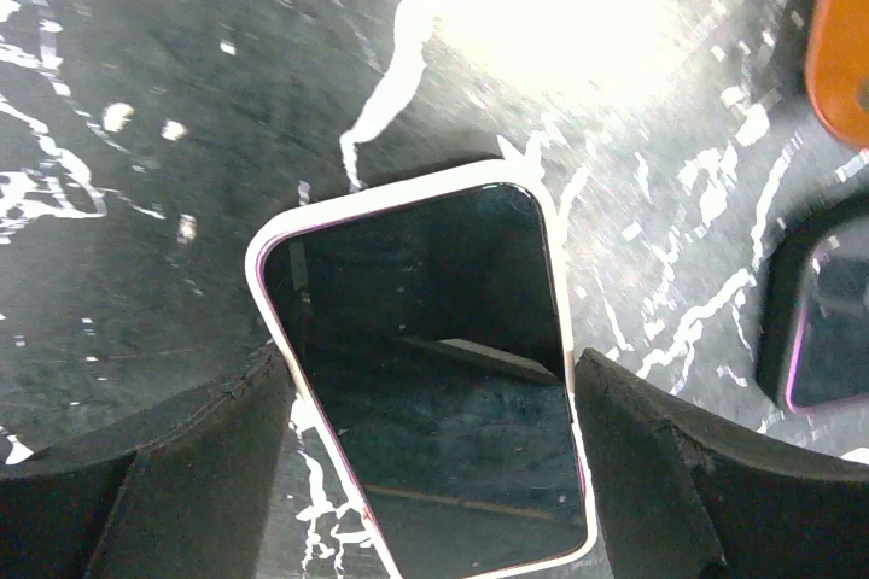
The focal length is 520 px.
finger-to-phone located at (407, 272) gap	1.2 inches
